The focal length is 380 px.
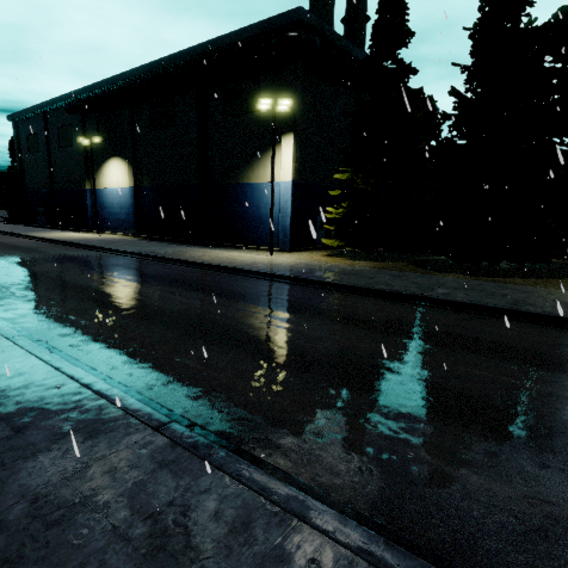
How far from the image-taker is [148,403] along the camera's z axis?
6.28 metres

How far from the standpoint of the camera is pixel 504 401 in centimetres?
712

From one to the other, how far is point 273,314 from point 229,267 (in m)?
8.39

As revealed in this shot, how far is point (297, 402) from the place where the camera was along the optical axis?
6.71 meters

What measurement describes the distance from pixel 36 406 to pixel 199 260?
17.0 m

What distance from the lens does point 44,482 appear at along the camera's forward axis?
4.09 meters

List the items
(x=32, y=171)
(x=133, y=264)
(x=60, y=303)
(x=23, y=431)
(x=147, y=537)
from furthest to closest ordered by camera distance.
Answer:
(x=32, y=171)
(x=133, y=264)
(x=60, y=303)
(x=23, y=431)
(x=147, y=537)

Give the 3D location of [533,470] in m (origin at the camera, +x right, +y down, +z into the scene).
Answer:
(3.30, 2.49, 5.21)

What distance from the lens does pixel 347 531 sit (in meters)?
3.68

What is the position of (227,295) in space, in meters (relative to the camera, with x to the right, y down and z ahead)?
(-2.25, 0.47, 14.83)

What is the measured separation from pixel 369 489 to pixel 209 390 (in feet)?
11.2

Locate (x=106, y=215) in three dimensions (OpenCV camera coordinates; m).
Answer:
(-20.98, -8.02, 44.08)

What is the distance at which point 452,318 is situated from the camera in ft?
41.5

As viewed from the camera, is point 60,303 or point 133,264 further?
point 133,264

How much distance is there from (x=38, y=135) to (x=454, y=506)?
209 ft

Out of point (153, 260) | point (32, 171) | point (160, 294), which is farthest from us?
point (32, 171)

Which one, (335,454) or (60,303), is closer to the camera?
(335,454)

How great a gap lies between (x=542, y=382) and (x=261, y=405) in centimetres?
578

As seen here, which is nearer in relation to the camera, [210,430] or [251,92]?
[210,430]

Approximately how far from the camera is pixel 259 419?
6.11m

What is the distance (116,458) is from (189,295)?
10334mm

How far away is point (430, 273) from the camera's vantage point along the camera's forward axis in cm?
2079

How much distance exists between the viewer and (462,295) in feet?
48.8
